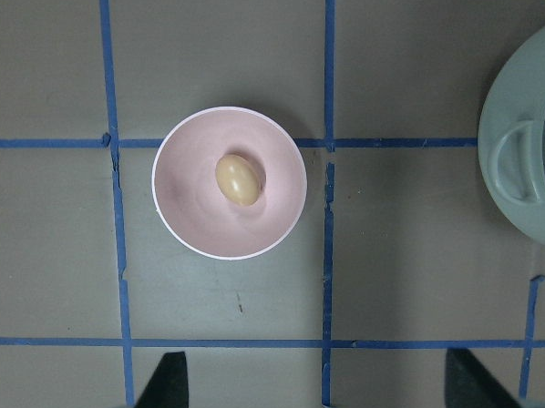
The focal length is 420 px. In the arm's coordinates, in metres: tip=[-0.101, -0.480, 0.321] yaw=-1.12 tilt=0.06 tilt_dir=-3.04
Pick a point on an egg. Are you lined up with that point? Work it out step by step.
Egg: at (238, 180)
Where the gripper would land: (297, 215)
Error right in the picture ≈ -0.061 m
Error up in the picture ≈ 0.044 m
Picture right, in the arm's axes = (cos(yaw), sin(yaw)) = (cos(-1.12), sin(-1.12)) = (0.436, -0.900)
Picture up, in the arm's axes = (-sin(yaw), cos(yaw)) = (0.900, 0.436)
Move = error right × picture right + error up × picture up = -0.061 × (0.436, -0.900) + 0.044 × (0.900, 0.436) = (0.013, 0.074) m
New position = tip + move = (-0.101, -0.480) + (0.013, 0.074) = (-0.088, -0.406) m
Length of the move = √(0.013² + 0.074²) = 0.075 m
Lined up (within 0.02 m)? 0.075 ≥ 0.02, so no
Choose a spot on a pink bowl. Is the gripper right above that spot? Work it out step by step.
Pink bowl: at (216, 227)
Where the gripper would land: (297, 215)
Error right in the picture ≈ -0.089 m
Error up in the picture ≈ -0.009 m
Picture right, in the arm's axes = (cos(yaw), sin(yaw)) = (cos(-1.12), sin(-1.12)) = (0.436, -0.900)
Picture up, in the arm's axes = (-sin(yaw), cos(yaw)) = (0.900, 0.436)
Move = error right × picture right + error up × picture up = -0.089 × (0.436, -0.900) + (-0.009) × (0.900, 0.436) = (-0.047, 0.076) m
New position = tip + move = (-0.101, -0.480) + (-0.047, 0.076) = (-0.148, -0.404) m
Length of the move = √((-0.047)² + 0.076²) = 0.089 m
Lined up (within 0.02 m)? 0.089 ≥ 0.02, so no
